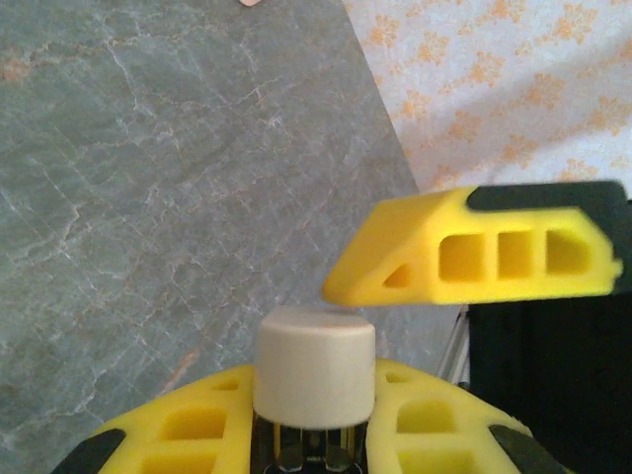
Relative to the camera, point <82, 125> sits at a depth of 204 millimeters.
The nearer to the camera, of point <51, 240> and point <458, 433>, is point <458, 433>.
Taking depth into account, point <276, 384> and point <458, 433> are 32 millimeters apart.
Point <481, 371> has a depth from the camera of 143 millimeters.
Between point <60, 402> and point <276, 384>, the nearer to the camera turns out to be point <276, 384>.
